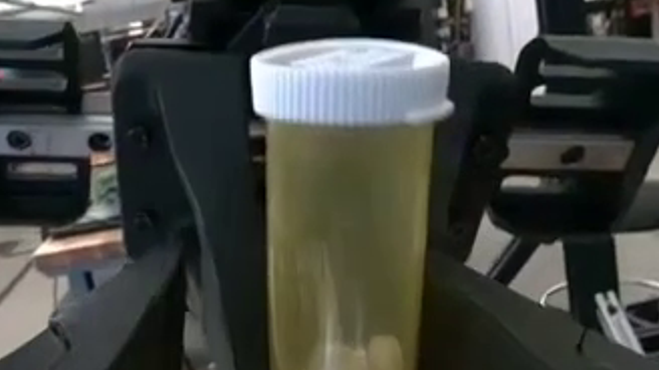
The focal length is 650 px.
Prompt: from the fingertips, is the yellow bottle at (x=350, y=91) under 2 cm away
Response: No.

